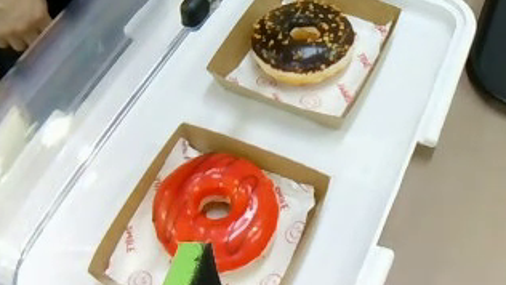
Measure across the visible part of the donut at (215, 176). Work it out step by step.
Actual size: about 9.2 cm
Edge pixels: (155, 189), (274, 229)
Size in the image = sqrt((274 - 155)^2 + (229 - 189)^2) = 126 px
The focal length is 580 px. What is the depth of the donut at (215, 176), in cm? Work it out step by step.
Depth = focal length * actual size / size in the image = 580 * 9.2 / 126 = 42.3 cm
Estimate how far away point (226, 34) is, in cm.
54.9
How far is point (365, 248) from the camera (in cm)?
41.2
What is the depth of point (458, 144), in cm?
48.6
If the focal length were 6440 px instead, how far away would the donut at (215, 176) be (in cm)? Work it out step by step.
Depth = focal length * actual size / size in the image = 6440 * 9.2 / 126 = 470.2 cm
